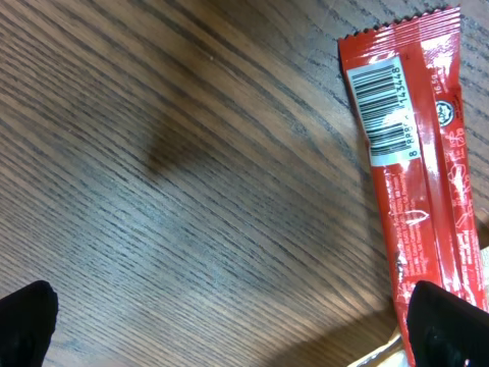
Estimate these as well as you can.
Laterally, the red stick packet at (399,57) lies away from the gripper tips by 54 millimetres right.
Depth-wise, along the approach, the red stick packet at (399,57) lies in front of the fingers by 39 millimetres.
